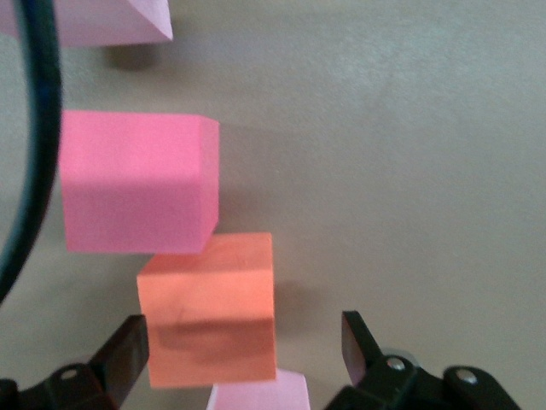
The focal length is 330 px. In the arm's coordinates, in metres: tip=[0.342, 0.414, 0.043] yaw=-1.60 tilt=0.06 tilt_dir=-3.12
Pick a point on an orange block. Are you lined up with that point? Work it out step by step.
Orange block: at (209, 308)
Where the gripper would land: (253, 326)
Gap right in the image ≈ -0.019 m
Gap up in the image ≈ 0.014 m
Image right, in the arm's axes = (cos(yaw), sin(yaw)) = (cos(-1.60), sin(-1.60)) = (-0.029, -1.000)
Image up, in the arm's axes = (-sin(yaw), cos(yaw)) = (1.000, -0.029)
Move = gap right × image right + gap up × image up = -0.019 × (-0.029, -1.000) + 0.014 × (1.000, -0.029) = (0.015, 0.019) m
Goal = tip + move = (0.342, 0.414) + (0.015, 0.019) = (0.357, 0.433) m
Distance to move = √(0.015² + 0.019²) = 0.024 m
Lined up (within 0.02 m)? 0.024 ≥ 0.02, so no
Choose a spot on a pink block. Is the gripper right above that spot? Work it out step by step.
Pink block: at (137, 183)
Where the gripper would land: (253, 326)
Gap right in the image ≈ -0.046 m
Gap up in the image ≈ 0.074 m
Image right, in the arm's axes = (cos(yaw), sin(yaw)) = (cos(-1.60), sin(-1.60)) = (-0.029, -1.000)
Image up, in the arm's axes = (-sin(yaw), cos(yaw)) = (1.000, -0.029)
Move = gap right × image right + gap up × image up = -0.046 × (-0.029, -1.000) + 0.074 × (1.000, -0.029) = (0.075, 0.044) m
Goal = tip + move = (0.342, 0.414) + (0.075, 0.044) = (0.417, 0.458) m
Distance to move = √(0.075² + 0.044²) = 0.087 m
Lined up (within 0.02 m)? 0.087 ≥ 0.02, so no
